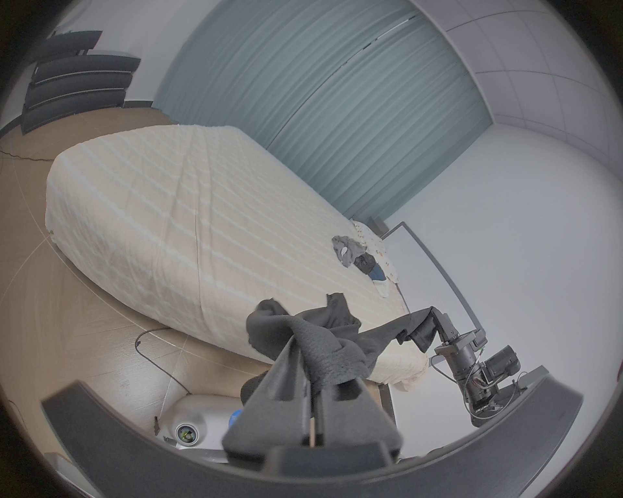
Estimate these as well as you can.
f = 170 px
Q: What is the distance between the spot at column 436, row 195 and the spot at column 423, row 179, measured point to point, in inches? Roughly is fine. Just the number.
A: 12
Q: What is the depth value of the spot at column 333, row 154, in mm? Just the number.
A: 1685
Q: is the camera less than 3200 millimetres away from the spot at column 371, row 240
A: yes
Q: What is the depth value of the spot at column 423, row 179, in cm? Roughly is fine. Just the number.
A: 181
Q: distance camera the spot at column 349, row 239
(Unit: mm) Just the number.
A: 1031
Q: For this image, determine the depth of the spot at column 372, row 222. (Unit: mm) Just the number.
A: 2151
